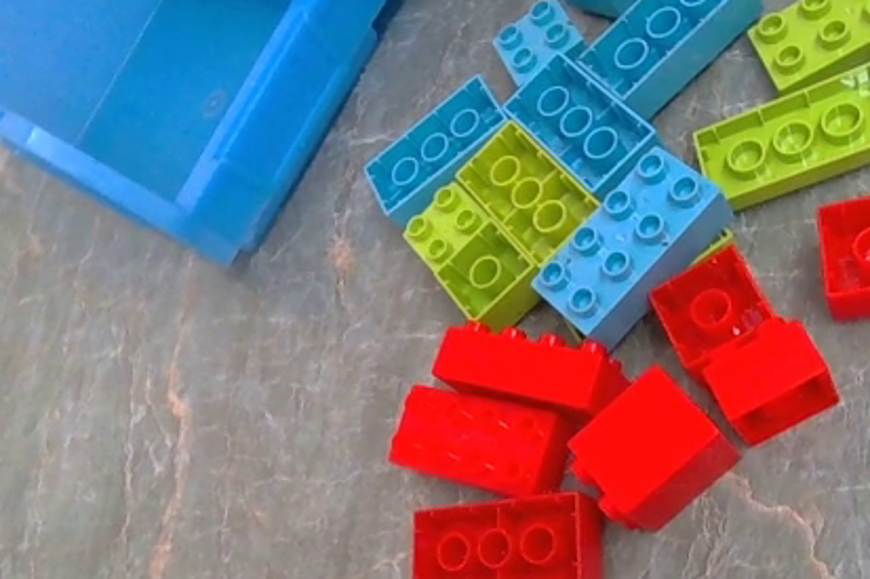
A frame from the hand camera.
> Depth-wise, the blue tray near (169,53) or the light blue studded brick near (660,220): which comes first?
light blue studded brick
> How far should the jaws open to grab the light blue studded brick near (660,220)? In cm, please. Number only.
3.3
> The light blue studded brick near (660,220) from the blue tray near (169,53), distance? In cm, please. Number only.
37.8
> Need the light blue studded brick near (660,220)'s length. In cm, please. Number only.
6.2
